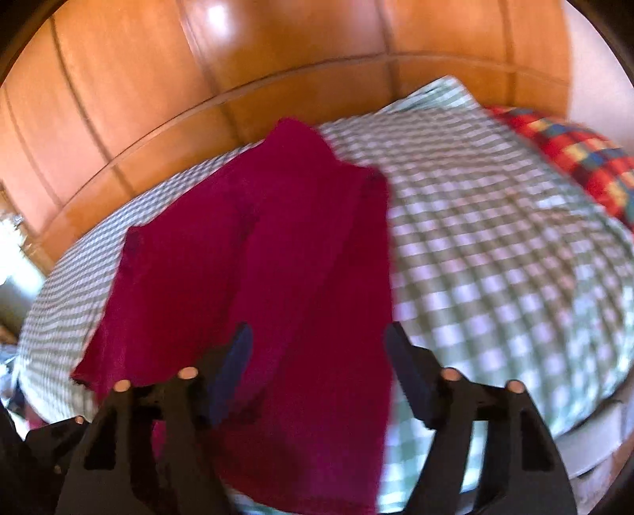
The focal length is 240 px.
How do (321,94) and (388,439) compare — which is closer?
(388,439)

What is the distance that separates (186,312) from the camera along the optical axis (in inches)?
8.13

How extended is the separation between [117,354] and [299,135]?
1.206ft

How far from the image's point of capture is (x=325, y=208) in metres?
0.24

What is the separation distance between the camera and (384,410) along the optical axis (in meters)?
0.13

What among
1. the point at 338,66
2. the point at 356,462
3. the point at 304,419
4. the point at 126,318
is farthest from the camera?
the point at 338,66

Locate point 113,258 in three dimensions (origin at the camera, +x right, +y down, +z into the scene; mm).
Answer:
(-415, -15, 377)

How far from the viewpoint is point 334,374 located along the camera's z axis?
0.15 meters

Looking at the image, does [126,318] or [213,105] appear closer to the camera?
[126,318]

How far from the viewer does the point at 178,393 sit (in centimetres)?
6.2

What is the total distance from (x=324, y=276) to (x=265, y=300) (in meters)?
0.05

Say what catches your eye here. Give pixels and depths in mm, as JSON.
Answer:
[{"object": "wooden panelled wall", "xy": [277, 60], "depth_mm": 396}, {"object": "checked cover", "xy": [495, 238], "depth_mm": 196}]

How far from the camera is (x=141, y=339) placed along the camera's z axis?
19.3 cm

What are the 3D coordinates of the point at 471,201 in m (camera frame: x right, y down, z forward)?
(0.180, -0.073, 0.236)

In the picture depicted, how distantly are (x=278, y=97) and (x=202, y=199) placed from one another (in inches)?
13.92

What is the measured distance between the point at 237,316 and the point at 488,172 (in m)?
0.36

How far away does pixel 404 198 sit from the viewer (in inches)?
10.20

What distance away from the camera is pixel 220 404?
0.240 feet
